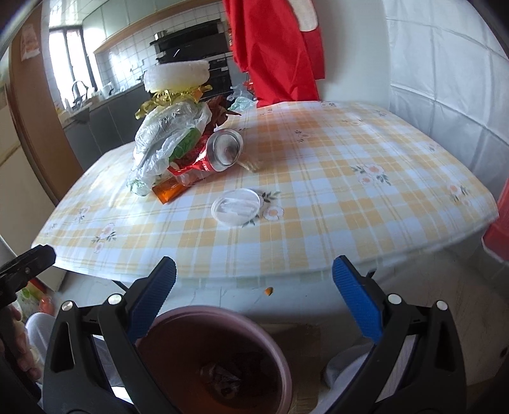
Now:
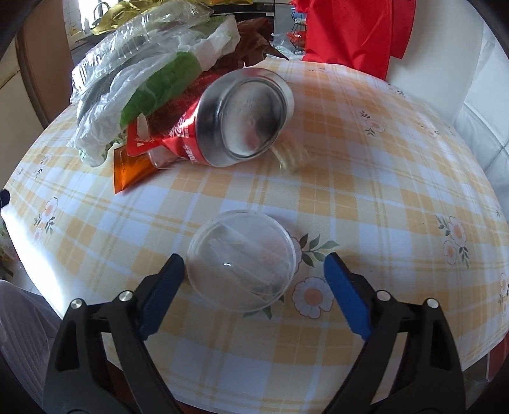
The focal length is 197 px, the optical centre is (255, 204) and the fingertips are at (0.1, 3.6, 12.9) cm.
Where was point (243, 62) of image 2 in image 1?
[216, 124]
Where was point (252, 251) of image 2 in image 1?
[241, 203]
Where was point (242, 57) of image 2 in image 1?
[215, 122]
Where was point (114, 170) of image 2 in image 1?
[157, 196]
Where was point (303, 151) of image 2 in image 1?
[257, 162]
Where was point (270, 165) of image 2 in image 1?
[242, 172]
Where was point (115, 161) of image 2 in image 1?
[156, 192]
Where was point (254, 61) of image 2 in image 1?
[221, 122]
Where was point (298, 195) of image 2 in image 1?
[258, 179]
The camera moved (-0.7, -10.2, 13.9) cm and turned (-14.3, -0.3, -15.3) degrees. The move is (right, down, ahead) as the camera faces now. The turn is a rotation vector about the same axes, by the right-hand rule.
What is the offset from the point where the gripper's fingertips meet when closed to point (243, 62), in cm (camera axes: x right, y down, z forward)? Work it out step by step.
In image 1: (216, 124)
Lens distortion: too large to triangulate
Estimated depth ≈ 17.0 cm
Right of the camera ≈ -1.2 cm
Down from the camera ≈ -15.2 cm
From the fingertips = (right, down, depth) - fingertips = (-1.2, -15.2, 17.0) - (0.1, 3.6, 12.9) = (-1.3, -18.8, 4.1) cm
Would closing now pinch that exact spot? no
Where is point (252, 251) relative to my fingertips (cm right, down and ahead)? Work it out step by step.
In image 1: (241, 203)
Lens distortion: small
Corrected for the turn = (241, 203) rotated by (14.3, 0.3, 15.3) degrees = (249, 150)
Shift in y = 150 - 251 = -101 px
Pixels from centre = 150 - 204 = -54 px
Depth = (focal length * move down - pixels from centre * move ahead) / shift = (197 * (-10.2) - (-54) * 13.9) / (-101) = (-2009.4 - (-750.6)) / (-101) = -1258.8 / (-101) = 12.5 cm
Right of the camera = (x - centre x) * depth / focal length = (252 - 255) * 12.5 / 197 = -0.2 cm
Down from the camera = (y - centre y) * depth / focal length = (251 - 204) * 12.5 / 197 = 3.0 cm
From the fingertips = (right, down, depth) - fingertips = (-0.2, 3.0, 12.5) - (0.1, 3.6, 12.9) = (-0.3, -0.6, -0.4) cm
Would closing now pinch that exact spot? yes
